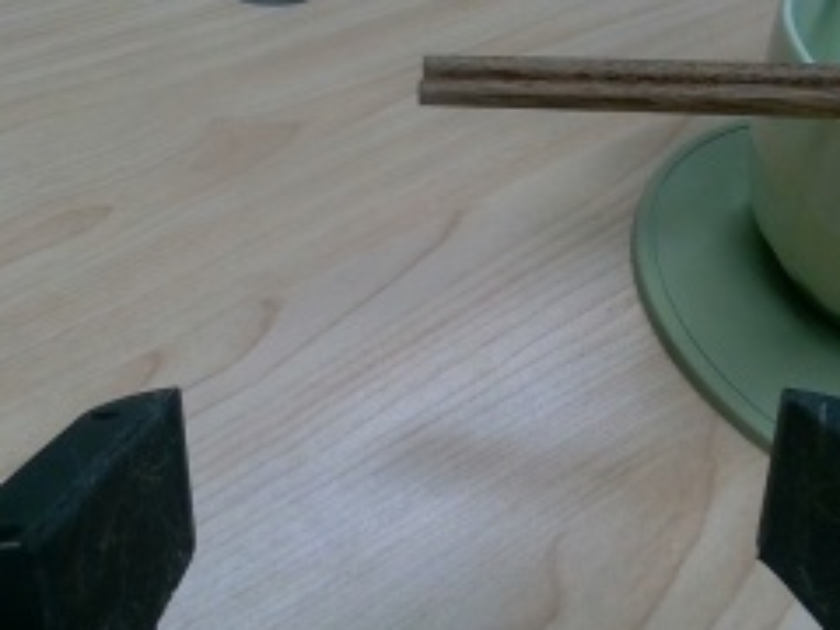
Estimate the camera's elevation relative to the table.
15.6 cm
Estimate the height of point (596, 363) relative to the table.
0.0 cm
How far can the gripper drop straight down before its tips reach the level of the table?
6.1 cm
